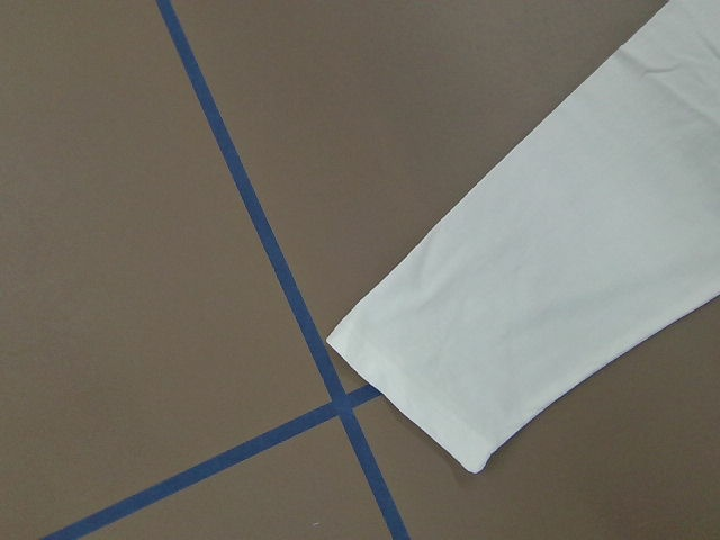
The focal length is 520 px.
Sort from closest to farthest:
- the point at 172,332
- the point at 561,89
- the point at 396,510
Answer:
the point at 396,510 → the point at 172,332 → the point at 561,89

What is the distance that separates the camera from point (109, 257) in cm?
36.2

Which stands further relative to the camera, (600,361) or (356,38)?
(356,38)

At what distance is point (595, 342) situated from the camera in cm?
34.3

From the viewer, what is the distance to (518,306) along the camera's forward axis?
1.140 feet

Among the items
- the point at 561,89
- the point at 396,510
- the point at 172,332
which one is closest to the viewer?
the point at 396,510

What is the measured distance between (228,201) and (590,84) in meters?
0.270

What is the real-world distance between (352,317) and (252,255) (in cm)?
8.1

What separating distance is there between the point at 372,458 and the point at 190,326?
0.489ft

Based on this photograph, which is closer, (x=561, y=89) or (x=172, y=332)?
(x=172, y=332)

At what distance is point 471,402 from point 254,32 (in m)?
0.306

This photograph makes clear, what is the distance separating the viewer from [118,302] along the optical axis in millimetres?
357

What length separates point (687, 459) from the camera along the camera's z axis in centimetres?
32.9

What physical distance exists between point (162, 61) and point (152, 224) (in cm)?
12.4

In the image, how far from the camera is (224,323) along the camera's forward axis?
35.3cm

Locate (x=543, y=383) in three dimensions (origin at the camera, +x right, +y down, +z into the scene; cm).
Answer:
(11.9, 7.1, 33.9)

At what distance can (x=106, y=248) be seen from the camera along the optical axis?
36.3 cm

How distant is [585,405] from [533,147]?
0.582ft

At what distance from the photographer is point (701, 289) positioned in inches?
13.70

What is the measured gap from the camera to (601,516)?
325 mm

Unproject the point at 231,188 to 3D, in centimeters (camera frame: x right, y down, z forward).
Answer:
(-9.1, -6.0, 36.8)

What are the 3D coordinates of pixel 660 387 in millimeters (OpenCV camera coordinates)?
(194, 74, 337)

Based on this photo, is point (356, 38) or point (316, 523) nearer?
point (316, 523)
